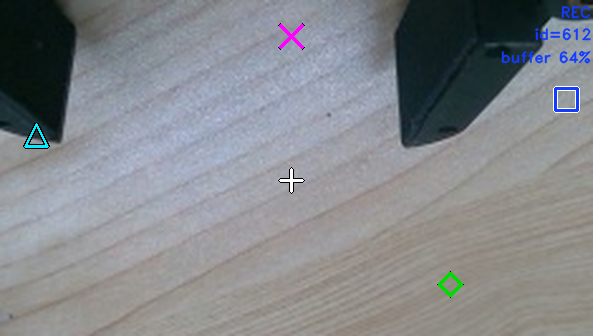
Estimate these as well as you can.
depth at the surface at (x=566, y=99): 12 cm
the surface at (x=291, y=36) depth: 11 cm
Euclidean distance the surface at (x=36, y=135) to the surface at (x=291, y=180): 6 cm
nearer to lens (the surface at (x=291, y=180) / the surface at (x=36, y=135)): the surface at (x=36, y=135)
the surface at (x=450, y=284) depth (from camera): 15 cm
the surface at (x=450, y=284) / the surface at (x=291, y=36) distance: 8 cm
